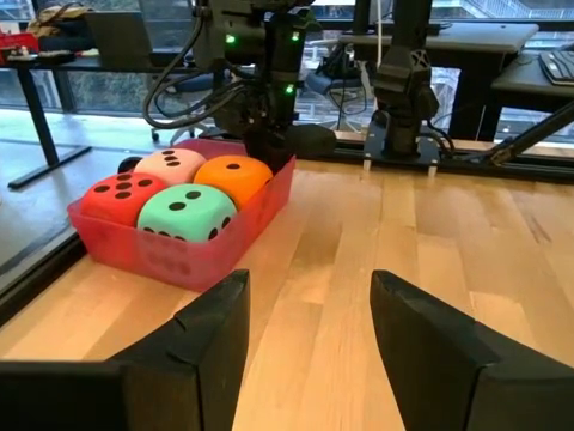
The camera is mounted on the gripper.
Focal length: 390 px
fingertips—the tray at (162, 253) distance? Approximately 297 mm.
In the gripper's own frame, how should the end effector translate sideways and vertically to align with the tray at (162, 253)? Left: 119 mm, then down: 106 mm.
